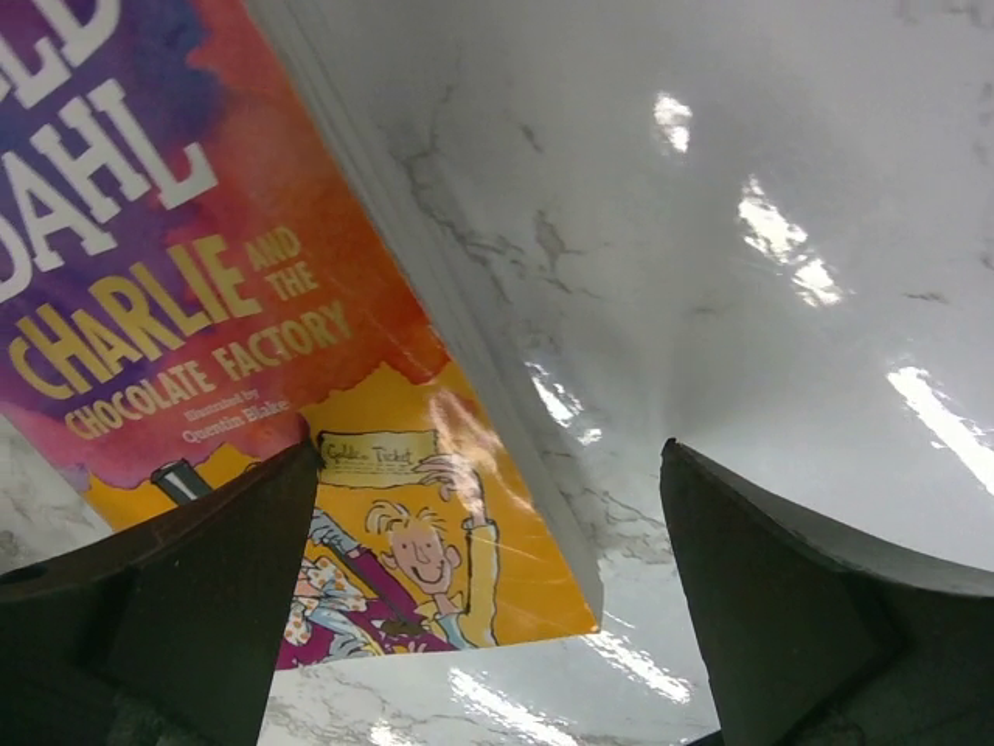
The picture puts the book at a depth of 13 cm.
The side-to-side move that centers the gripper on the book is 6 cm to the left.
